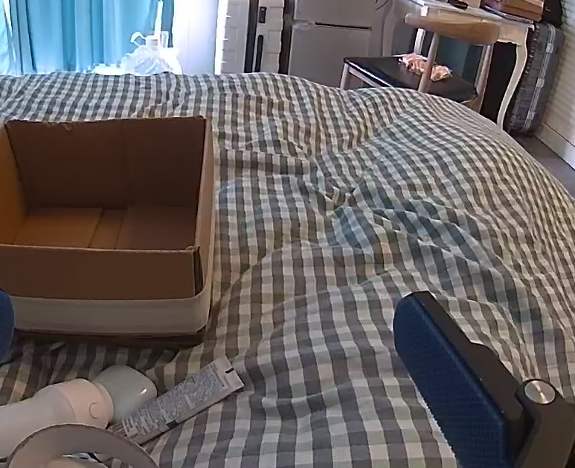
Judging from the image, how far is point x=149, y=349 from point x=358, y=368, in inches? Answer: approx. 6.6 inches
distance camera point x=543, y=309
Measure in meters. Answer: approx. 0.340 meters
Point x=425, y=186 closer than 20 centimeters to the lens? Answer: no
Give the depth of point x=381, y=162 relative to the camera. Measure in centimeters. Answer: approx. 58.0 centimeters
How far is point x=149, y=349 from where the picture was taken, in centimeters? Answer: approx. 34.9 centimeters
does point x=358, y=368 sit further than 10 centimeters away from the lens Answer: yes
